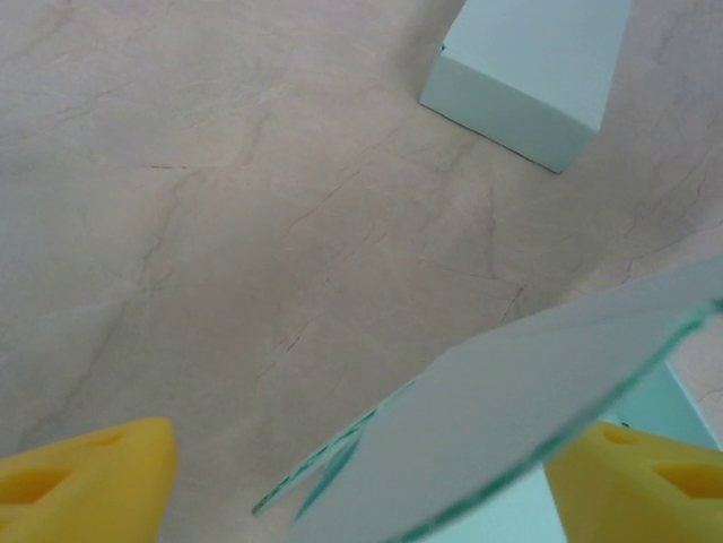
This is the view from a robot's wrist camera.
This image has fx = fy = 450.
far object pixel column 568, row 473 vs pixel column 665, row 163	pixel column 665, row 163
pixel column 294, row 74 depth from viewpoint	28 cm
d(pixel column 144, row 189, pixel column 227, row 61)	10 cm
